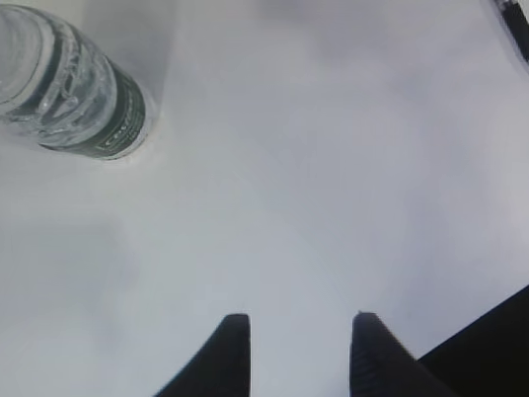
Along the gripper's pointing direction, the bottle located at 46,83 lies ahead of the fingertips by 0.119 m.
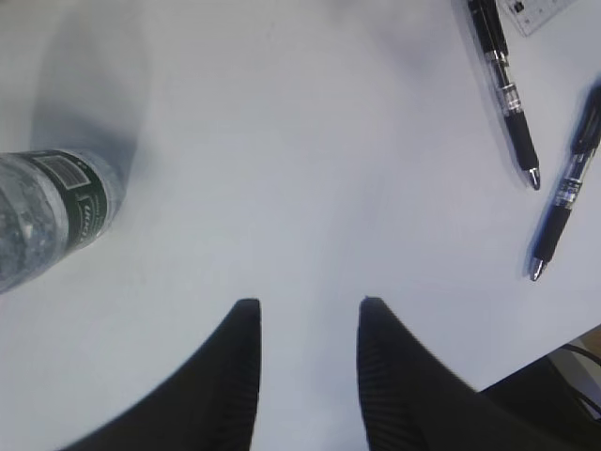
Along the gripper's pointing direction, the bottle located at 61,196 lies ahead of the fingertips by 0.101 m.
